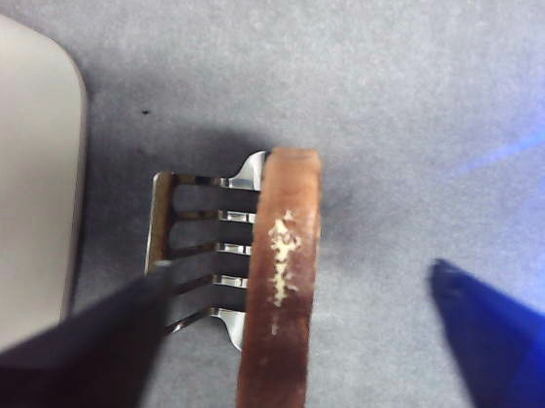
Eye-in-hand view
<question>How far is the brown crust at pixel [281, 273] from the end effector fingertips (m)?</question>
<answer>0.022 m</answer>
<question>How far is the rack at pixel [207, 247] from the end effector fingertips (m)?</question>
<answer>0.145 m</answer>
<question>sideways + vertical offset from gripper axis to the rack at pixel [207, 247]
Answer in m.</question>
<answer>0.058 m to the left, 0.055 m down</answer>
